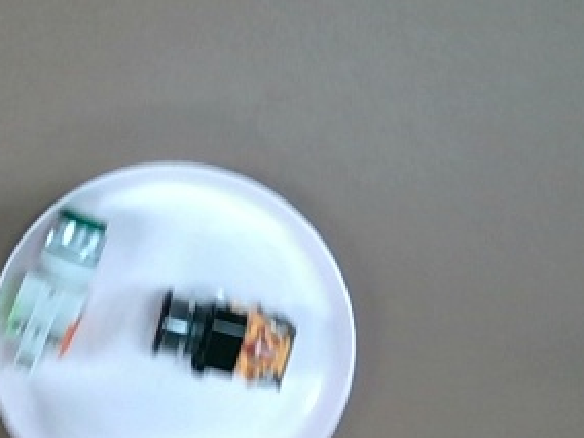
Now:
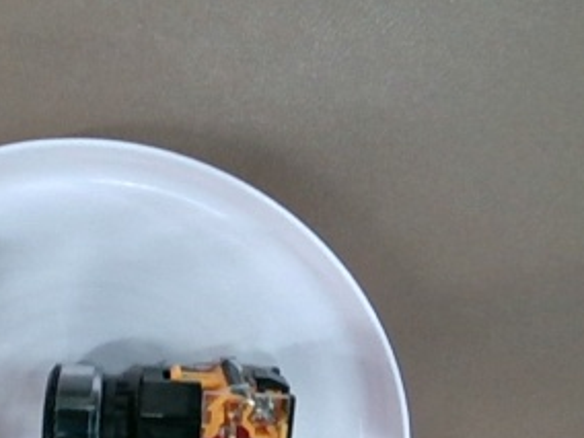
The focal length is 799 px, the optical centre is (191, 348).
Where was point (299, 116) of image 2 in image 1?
[326, 180]
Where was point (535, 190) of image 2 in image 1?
[446, 245]
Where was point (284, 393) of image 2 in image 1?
[291, 328]
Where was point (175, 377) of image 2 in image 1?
[233, 308]
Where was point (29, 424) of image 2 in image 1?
[142, 320]
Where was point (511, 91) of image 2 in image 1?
[441, 189]
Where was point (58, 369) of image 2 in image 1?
[171, 291]
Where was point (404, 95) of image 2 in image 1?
[384, 180]
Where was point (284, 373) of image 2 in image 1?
[292, 319]
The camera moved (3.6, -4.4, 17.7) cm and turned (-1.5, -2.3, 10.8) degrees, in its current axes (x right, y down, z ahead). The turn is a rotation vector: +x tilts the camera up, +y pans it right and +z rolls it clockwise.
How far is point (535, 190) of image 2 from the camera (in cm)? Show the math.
In image 1: (446, 245)
Lens distortion: small
Without the rotation = (446, 245) rotated by (1.5, 2.3, -10.8) degrees = (456, 172)
Disparity in x = 456 - 535 = -79 px
Pixels from centre = 456 - 191 = 265 px
Depth = (focal length * move right - pixels from centre * move ahead) / disparity = (799 * 3.6 - 265 * 17.7) / (-79) = (2876.4 - 4690.5) / (-79) = -1814.1 / (-79) = 23.0 cm
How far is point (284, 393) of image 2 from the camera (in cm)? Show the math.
In image 1: (291, 328)
Lens distortion: small
Without the rotation = (291, 328) rotated by (1.5, 2.3, -10.8) degrees = (316, 285)
Disparity in y = 285 - 393 = -108 px
Pixels from centre = 285 - 348 = -63 px
Depth = (focal length * move down - pixels from centre * move ahead) / disparity = (799 * (-4.4) - (-63) * 17.7) / (-108) = (-3515.6 - (-1115.1)) / (-108) = -2400.5 / (-108) = 22.2 cm
